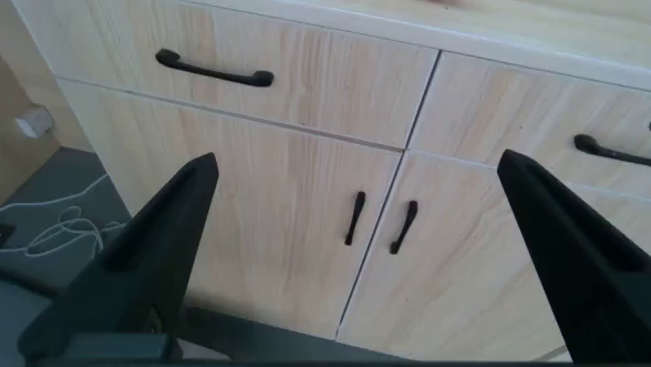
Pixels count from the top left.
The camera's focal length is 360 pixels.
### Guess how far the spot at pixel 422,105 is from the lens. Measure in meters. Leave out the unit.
0.385

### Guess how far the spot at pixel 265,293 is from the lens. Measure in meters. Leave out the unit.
0.962

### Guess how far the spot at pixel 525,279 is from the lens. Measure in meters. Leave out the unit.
0.662

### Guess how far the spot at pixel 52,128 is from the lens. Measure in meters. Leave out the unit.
1.324

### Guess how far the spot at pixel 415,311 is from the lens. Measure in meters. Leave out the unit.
0.862

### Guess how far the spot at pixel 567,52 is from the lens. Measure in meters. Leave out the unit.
0.323

